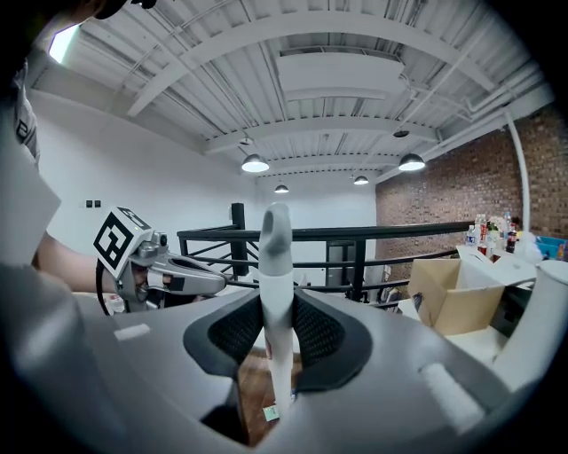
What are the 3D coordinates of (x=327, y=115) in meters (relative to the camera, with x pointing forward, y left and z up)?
(2.122, -0.900, 2.132)

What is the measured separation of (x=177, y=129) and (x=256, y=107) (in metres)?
1.600

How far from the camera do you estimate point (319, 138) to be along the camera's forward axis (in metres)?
2.996

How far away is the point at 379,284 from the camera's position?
751mm

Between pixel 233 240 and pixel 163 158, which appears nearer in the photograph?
pixel 233 240

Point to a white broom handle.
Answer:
[277, 292]

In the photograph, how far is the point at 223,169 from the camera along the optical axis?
3571 mm

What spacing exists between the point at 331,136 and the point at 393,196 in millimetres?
3350

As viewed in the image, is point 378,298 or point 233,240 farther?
point 378,298

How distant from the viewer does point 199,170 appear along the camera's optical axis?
105.90 inches

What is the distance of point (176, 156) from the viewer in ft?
6.650

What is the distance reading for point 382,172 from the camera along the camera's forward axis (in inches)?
192.13

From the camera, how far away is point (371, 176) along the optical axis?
5.223m

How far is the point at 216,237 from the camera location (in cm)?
94.6

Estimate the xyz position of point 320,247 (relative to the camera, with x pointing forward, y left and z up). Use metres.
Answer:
(5.939, -1.819, -1.076)

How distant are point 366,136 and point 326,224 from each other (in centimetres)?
384.2

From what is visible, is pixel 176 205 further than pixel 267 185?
No

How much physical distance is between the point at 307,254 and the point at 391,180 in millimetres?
4659
